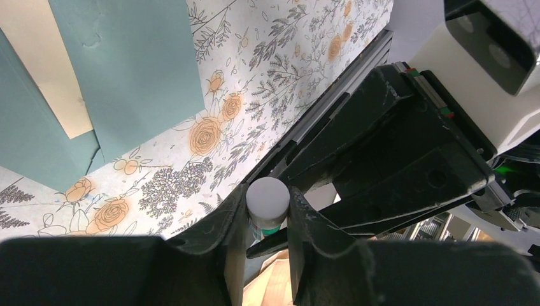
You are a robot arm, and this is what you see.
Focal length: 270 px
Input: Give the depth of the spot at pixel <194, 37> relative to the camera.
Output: 21.4 cm
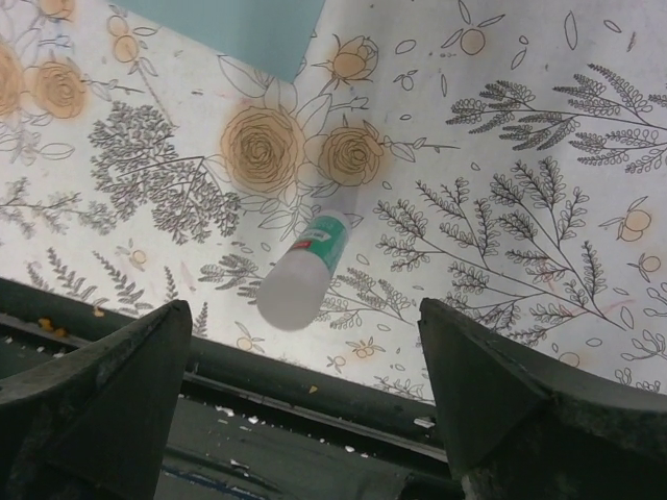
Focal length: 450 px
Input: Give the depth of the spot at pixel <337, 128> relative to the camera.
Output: 19.8 cm
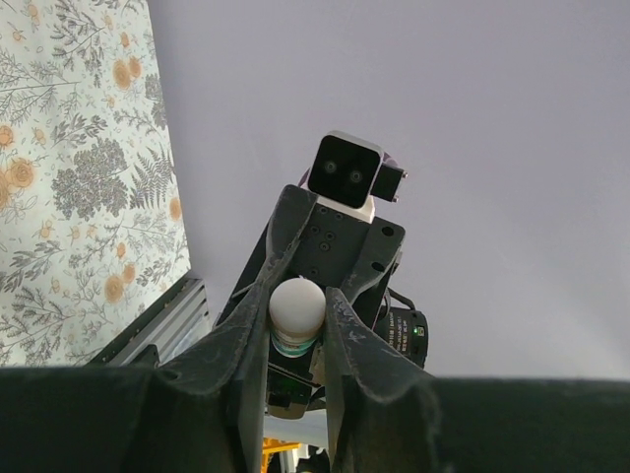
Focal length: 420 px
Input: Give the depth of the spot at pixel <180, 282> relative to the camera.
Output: 80.6 cm
